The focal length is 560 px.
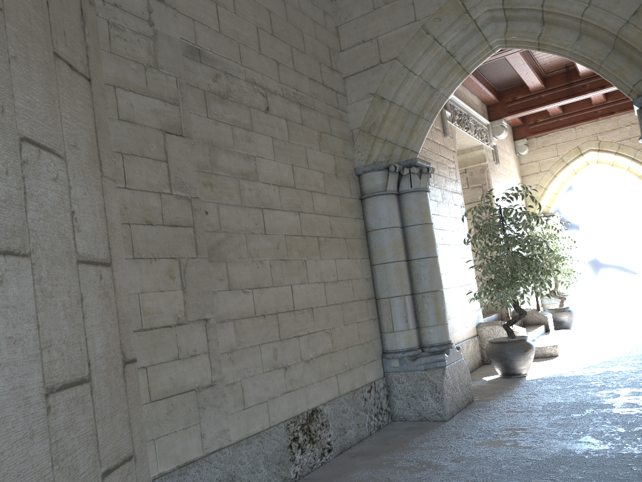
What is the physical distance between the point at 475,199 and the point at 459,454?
16.1 feet

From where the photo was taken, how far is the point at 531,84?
6877 mm

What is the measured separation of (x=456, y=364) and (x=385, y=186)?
1312mm

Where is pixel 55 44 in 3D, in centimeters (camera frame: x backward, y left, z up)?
(-178, 85, 71)

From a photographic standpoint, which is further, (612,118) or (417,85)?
(612,118)

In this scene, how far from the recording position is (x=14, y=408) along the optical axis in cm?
132

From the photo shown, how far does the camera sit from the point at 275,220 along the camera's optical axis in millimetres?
2951

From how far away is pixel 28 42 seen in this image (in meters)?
1.61

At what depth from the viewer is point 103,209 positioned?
1956mm

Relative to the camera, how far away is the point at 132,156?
2.19 metres

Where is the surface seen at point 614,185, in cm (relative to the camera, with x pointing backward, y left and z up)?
(-981, -519, 144)

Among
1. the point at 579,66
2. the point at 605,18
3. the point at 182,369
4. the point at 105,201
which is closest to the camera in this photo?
the point at 105,201

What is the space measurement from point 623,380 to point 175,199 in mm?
3442

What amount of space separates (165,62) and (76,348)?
1377 millimetres

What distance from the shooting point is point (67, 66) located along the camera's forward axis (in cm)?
184

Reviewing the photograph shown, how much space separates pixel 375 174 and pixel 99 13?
2056 millimetres

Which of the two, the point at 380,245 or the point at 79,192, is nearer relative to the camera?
the point at 79,192

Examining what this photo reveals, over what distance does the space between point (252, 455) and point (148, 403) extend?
0.63 m

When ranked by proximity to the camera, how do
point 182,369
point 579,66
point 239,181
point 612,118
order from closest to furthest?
point 182,369 → point 239,181 → point 579,66 → point 612,118

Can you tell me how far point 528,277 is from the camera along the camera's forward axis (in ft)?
15.4

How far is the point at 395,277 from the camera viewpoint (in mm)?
3714

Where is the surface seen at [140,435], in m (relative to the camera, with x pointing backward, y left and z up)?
(-2.00, 0.65, -0.61)
